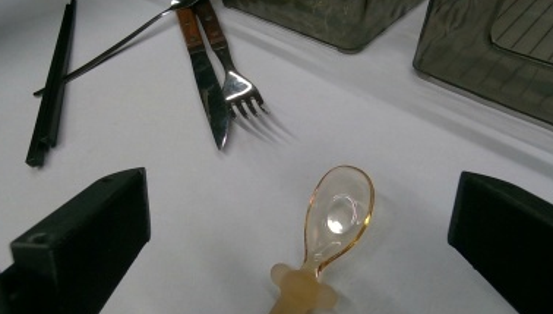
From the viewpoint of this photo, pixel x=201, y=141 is 18.7 cm away.
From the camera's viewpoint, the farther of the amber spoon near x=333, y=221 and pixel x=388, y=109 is pixel x=388, y=109.
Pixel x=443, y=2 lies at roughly 16.5 cm from the camera.
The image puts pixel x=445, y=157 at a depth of 16.1 cm.
